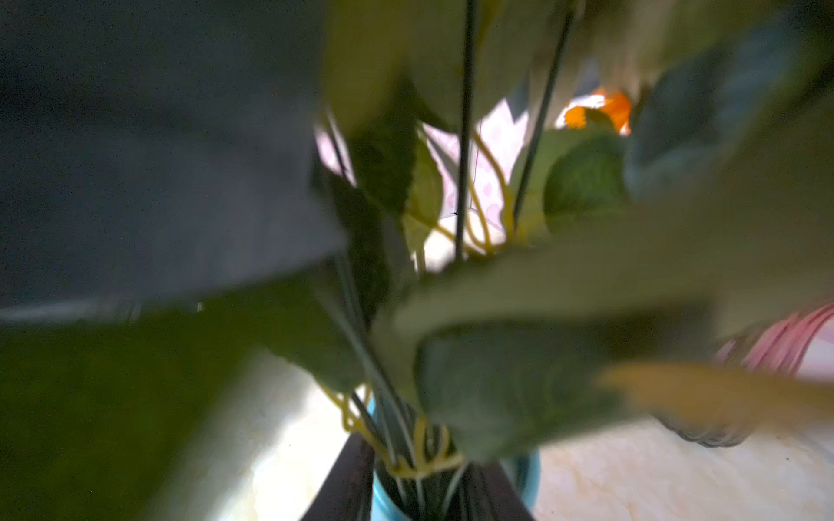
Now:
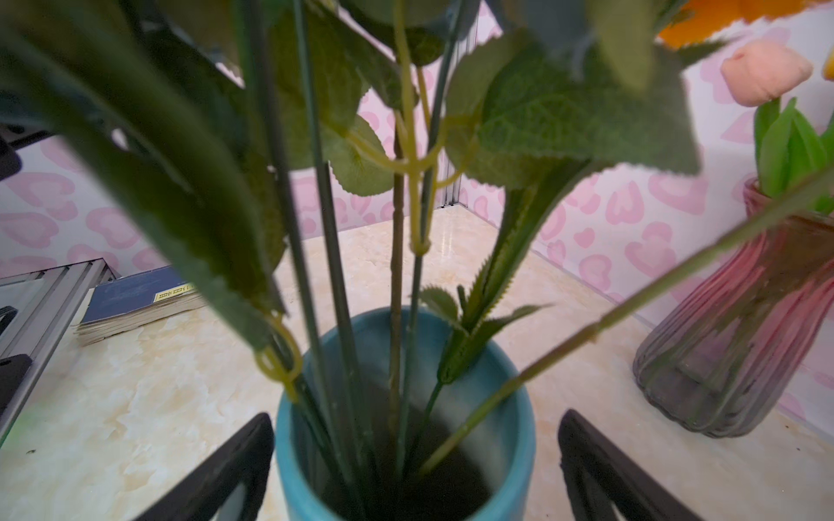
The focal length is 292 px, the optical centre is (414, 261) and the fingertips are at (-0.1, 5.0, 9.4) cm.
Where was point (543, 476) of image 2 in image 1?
[551, 478]
